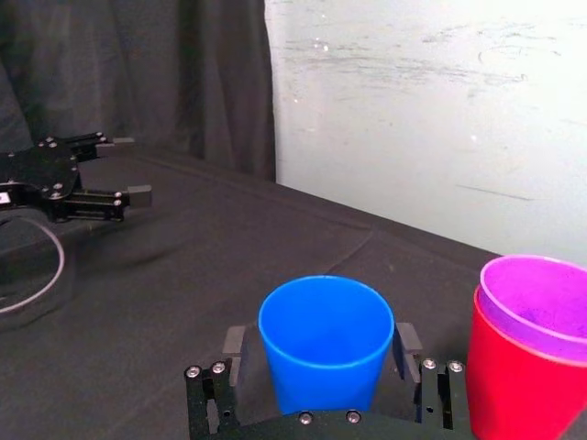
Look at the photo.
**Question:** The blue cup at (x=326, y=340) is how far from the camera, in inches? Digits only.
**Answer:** 8.4

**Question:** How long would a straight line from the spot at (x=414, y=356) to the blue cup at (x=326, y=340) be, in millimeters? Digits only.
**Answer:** 65

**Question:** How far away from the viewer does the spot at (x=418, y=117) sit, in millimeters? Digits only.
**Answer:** 661

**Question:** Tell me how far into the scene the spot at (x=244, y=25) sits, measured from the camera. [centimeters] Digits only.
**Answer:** 76.3

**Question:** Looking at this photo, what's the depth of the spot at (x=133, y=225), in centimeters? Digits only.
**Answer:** 43.9

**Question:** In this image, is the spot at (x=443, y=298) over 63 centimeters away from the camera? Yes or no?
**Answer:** no

